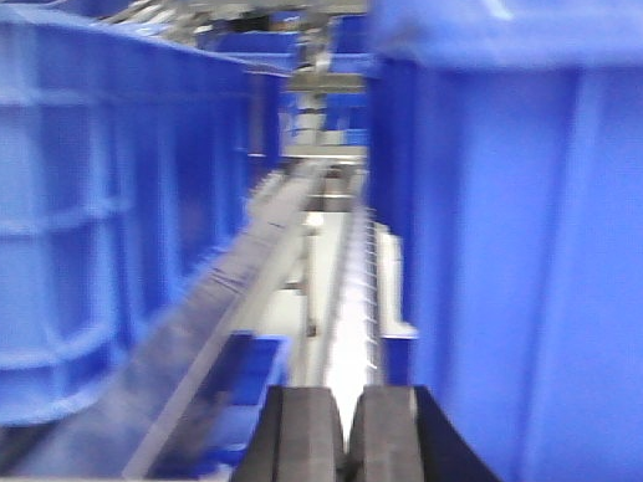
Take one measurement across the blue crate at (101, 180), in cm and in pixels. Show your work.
Physical span ≈ 15.4 cm
Endpoints: (101, 26), (101, 384)
Apparent span = 384 - 26 = 358 px
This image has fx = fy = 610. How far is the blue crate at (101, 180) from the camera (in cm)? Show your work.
Depth = focal length * physical span / apparent span = 610 * 15.4 / 358 = 26.2 cm
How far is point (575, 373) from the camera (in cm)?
21.3
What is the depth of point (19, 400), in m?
0.246
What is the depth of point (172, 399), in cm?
29.9
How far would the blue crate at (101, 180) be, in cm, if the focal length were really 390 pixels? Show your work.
Depth = focal length * physical span / apparent span = 390 * 15.4 / 358 = 16.8 cm
